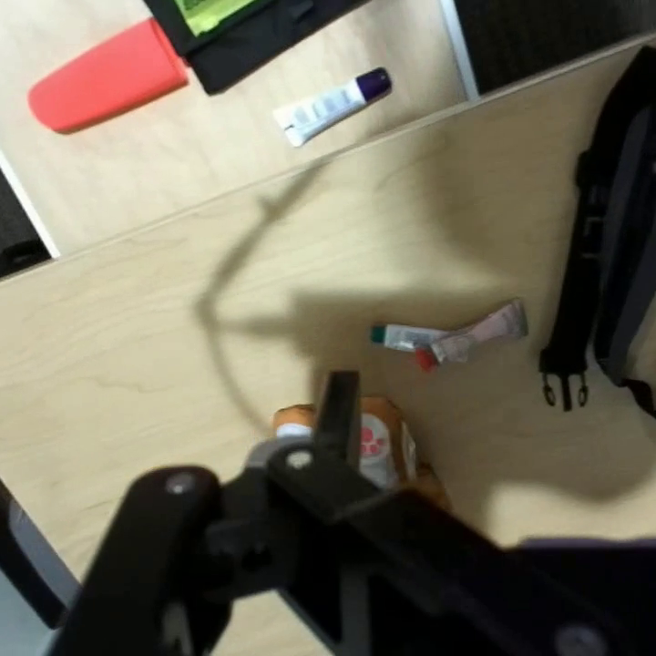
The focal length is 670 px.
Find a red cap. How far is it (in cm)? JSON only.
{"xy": [129, 69], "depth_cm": 44.5}
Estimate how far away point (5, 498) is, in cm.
140.0
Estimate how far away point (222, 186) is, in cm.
49.7
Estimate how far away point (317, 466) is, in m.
0.11
